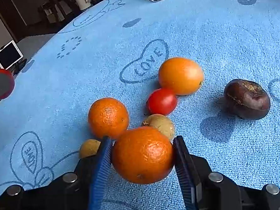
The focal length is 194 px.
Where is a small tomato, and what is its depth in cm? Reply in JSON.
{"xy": [161, 101], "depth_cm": 17.2}
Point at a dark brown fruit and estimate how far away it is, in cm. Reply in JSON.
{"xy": [246, 99], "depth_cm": 13.3}
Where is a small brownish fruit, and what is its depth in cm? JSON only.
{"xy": [89, 148], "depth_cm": 15.9}
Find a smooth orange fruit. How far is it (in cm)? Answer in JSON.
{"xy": [181, 75], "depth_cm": 17.3}
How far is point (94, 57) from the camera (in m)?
0.30
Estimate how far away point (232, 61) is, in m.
0.20
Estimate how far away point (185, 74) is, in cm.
17.3
